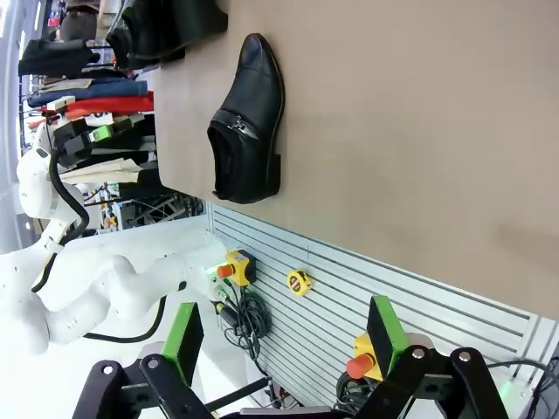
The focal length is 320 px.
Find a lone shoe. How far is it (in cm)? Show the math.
Location: (250, 121)
Endpoints: (213, 116), (280, 120)
Span in pixels = sqrt((280 - 213)**2 + (120 - 116)**2) = 67 px
True span ~ 10.3 cm
Depth = focal length * true span / span in pixels = 320 * 10.3 / 67 = 49.2 cm
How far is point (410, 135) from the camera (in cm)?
31.4
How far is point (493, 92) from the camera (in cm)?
22.9
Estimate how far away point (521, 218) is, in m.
0.23
